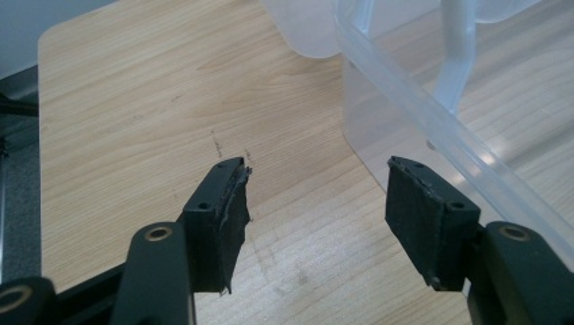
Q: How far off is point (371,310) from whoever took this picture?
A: 6.8 inches.
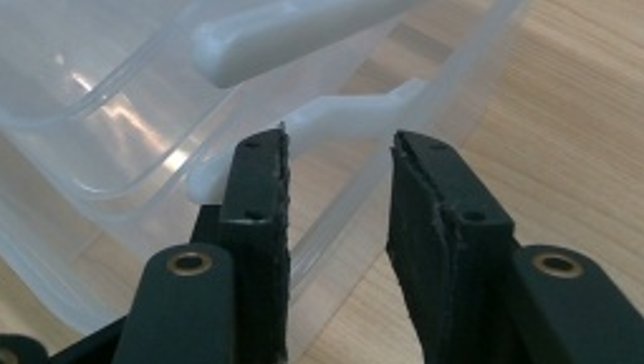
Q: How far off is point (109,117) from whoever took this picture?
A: 9.7 inches.
